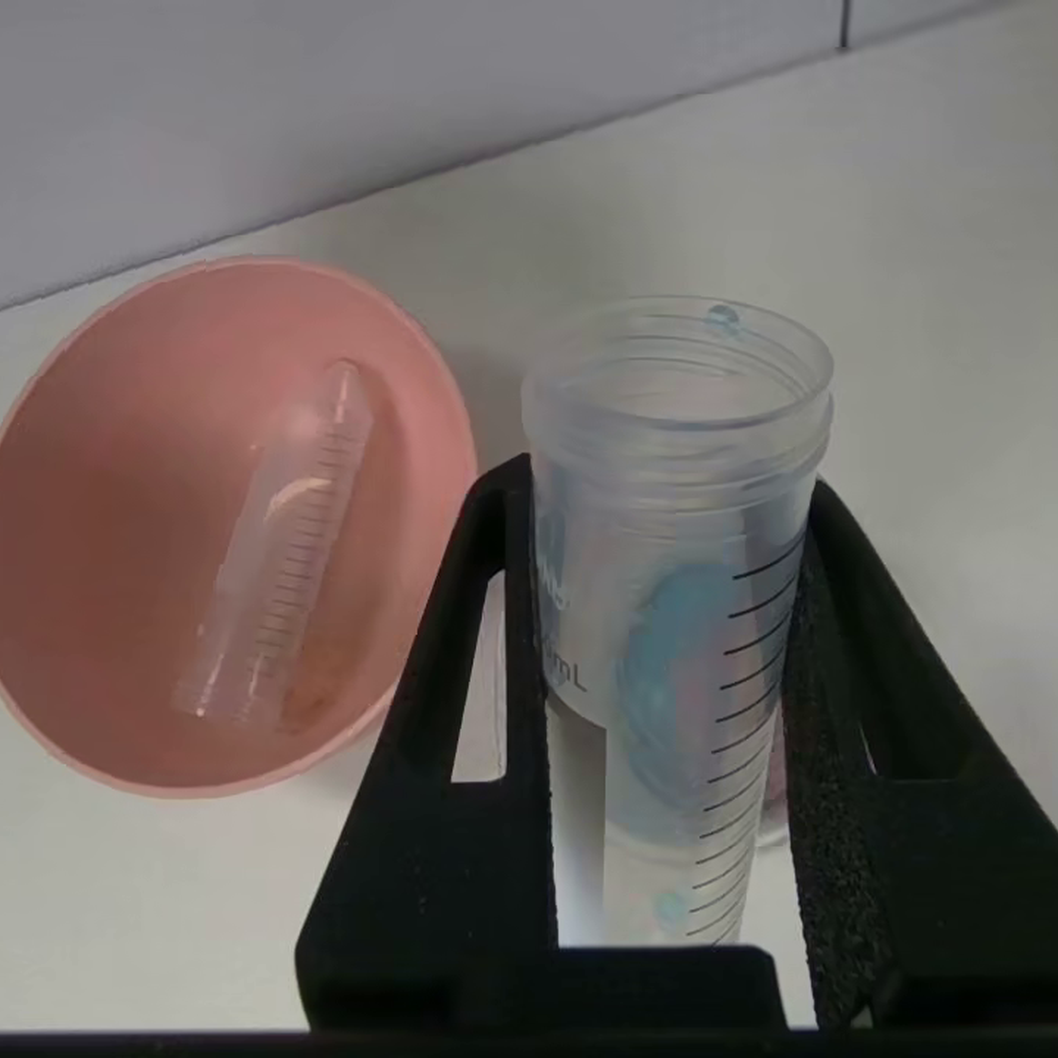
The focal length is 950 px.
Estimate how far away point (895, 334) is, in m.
0.31
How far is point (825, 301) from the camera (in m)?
0.32
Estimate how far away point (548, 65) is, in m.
0.32
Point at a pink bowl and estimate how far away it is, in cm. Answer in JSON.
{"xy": [141, 420], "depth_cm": 30.2}
